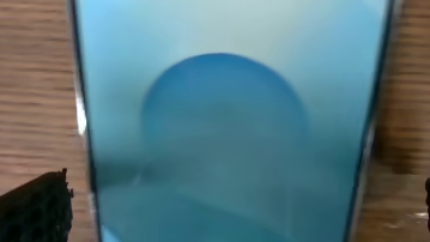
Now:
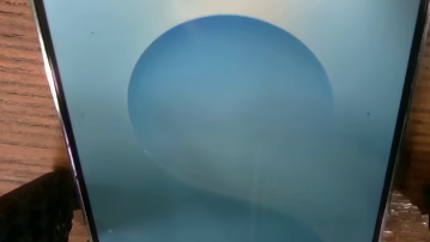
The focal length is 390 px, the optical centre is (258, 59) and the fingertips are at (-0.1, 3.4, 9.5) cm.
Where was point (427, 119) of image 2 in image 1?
[422, 136]
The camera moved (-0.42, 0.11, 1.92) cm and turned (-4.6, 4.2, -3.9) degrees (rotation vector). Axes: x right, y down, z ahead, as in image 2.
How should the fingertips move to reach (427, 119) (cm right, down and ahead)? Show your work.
Same point in image 1: (422, 136)
Lens distortion: small
Without the rotation = (422, 136) rotated by (4.6, -4.2, 3.9) degrees = (383, 112)
Parallax in x = 383 - 427 = -44 px
Pixels from centre = 383 - 258 = 125 px
Depth = (focal length * move right - pixels from centre * move ahead) / parallax = (390 * (-0.42) - 125 * 1.92) / (-44) = (-163.8 - 240) / (-44) = -403.8 / (-44) = 9.2 cm
Right of the camera = (x - centre x) * depth / focal length = (427 - 258) * 9.2 / 390 = 4.0 cm
Down from the camera = (y - centre y) * depth / focal length = (119 - 59) * 9.2 / 390 = 1.4 cm
From the fingertips = (right, down, depth) - fingertips = (4.0, 1.4, 9.2) - (-0.1, 3.4, 9.5) = (4.1, -2.0, -0.3) cm
Between the fingers? no
